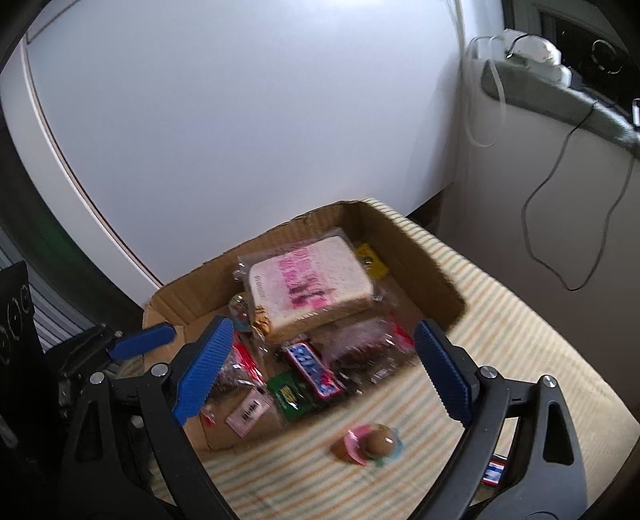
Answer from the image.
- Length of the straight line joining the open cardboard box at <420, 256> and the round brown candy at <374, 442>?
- That's roughly 15.5 cm.
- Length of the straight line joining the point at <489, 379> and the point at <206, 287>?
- That's roughly 25.2 cm.
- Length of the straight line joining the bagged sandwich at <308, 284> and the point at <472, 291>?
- That's roughly 16.8 cm.
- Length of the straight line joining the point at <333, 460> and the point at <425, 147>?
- That's roughly 48.0 cm.
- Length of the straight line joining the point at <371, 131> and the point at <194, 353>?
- That's roughly 33.9 cm.
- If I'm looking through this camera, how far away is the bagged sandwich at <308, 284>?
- 21.2 cm, roughly.
